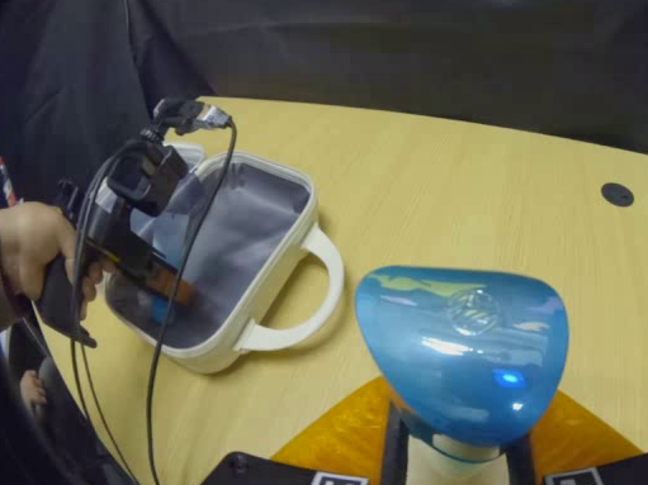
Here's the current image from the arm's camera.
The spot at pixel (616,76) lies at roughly 19.2 inches from the camera.
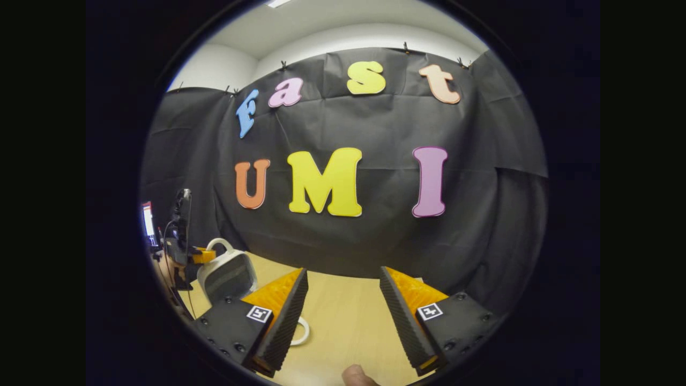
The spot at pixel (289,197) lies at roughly 31.2 inches from the camera.
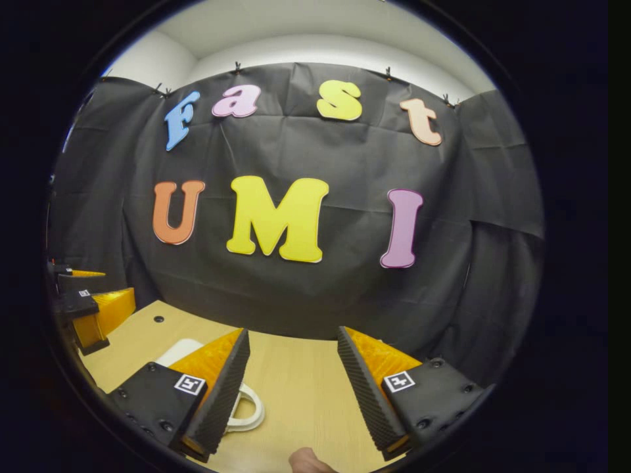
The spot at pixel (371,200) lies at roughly 27.9 inches from the camera.
